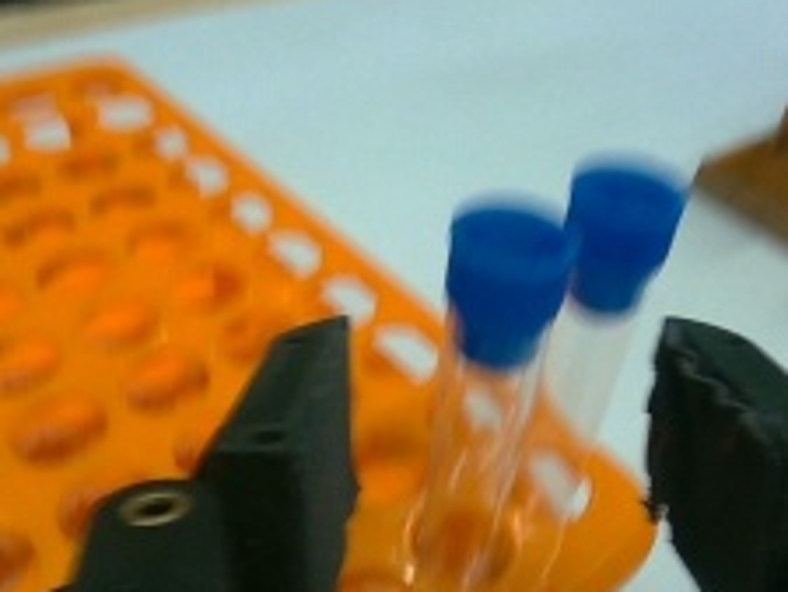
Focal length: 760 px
Q1. The blue cap @ (513, 250): how long (mm)? Answer in JSON.
A1. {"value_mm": 21}

Q2. I'm curious how wide the blue cap @ (513, 250) is. Measure in mm. Answer in JSON.
A2. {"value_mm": 15}

Q3. Estimate depth: the blue cap @ (513, 250). Measure in mm. Answer in JSON.
A3. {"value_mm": 94}

